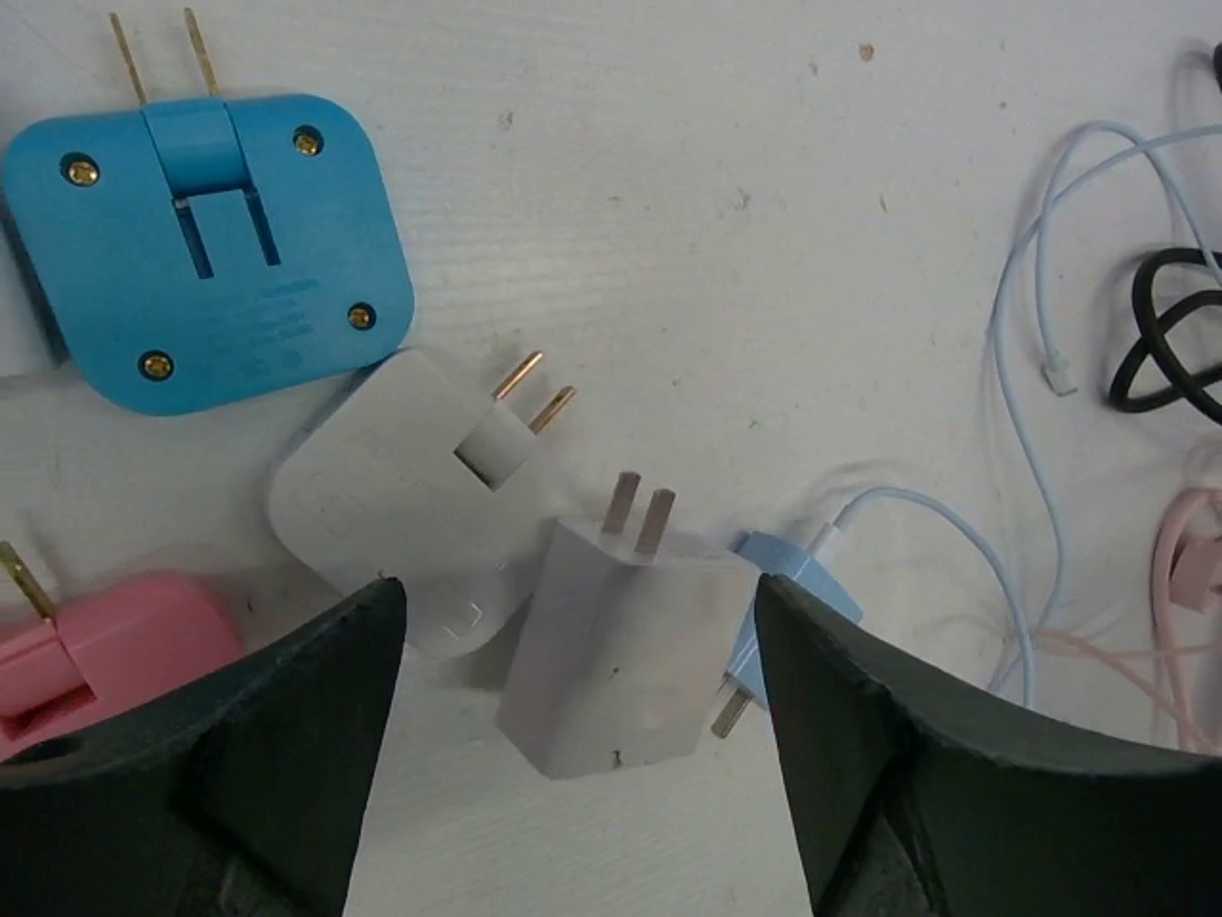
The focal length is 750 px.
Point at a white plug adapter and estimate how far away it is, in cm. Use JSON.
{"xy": [634, 621], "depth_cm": 17.0}
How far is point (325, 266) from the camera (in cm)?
15.2
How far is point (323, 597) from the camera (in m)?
0.175
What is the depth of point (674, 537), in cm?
20.0
